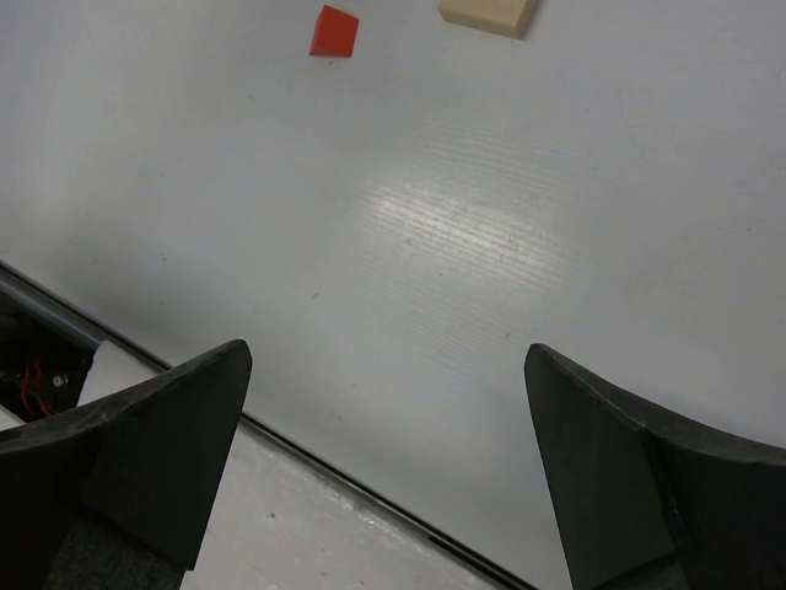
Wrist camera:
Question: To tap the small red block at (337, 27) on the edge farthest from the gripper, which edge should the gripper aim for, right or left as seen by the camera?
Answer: Left.

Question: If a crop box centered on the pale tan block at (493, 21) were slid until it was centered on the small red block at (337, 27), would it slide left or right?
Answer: Left.

